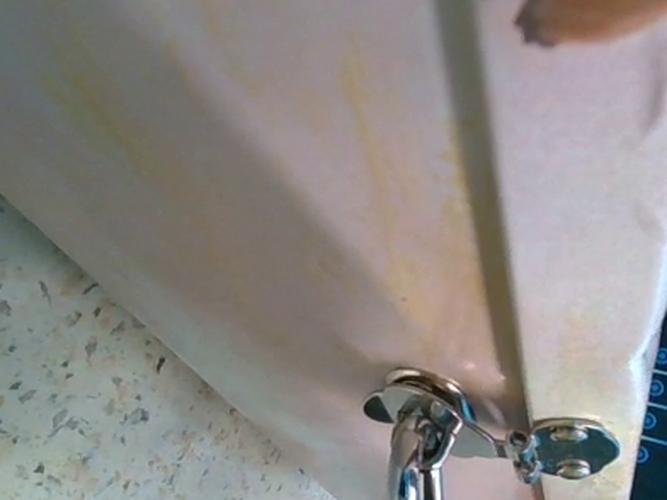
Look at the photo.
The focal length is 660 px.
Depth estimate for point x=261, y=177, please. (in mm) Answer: Around 71 millimeters.
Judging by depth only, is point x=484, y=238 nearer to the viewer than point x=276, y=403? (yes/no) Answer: Yes.
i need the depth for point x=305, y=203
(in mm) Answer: Around 72 millimeters.
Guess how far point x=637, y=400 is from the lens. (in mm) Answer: Around 78 millimeters.
